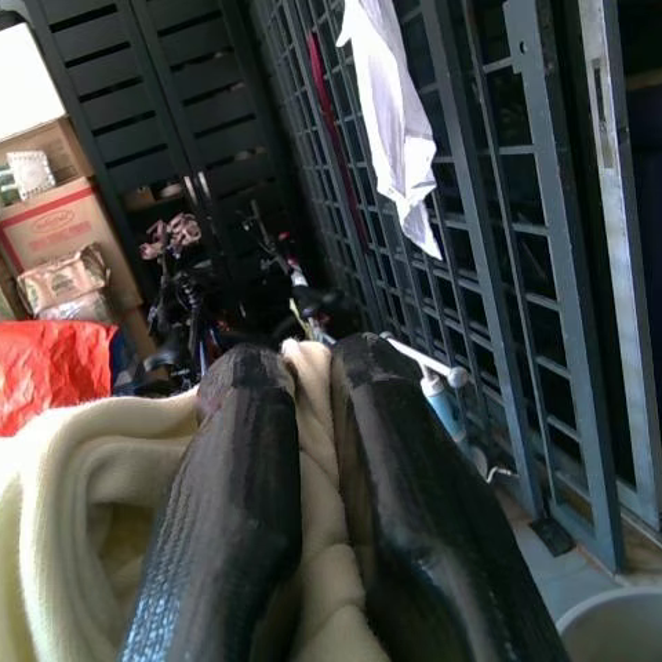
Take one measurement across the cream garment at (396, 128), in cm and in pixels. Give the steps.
Real size: about 10.7 cm
Edges: (368, 136), (428, 120)
Apparent size = sqrt((428 - 368)^2 + (136 - 120)^2) = 62 px
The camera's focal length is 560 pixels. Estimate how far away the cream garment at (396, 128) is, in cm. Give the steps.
Depth = focal length * real size / apparent size = 560 * 10.7 / 62 = 96.6 cm
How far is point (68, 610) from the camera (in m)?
0.064
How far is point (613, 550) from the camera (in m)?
1.017
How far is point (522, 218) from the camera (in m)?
0.982
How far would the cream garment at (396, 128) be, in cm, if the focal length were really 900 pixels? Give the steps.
Depth = focal length * real size / apparent size = 900 * 10.7 / 62 = 155.3 cm
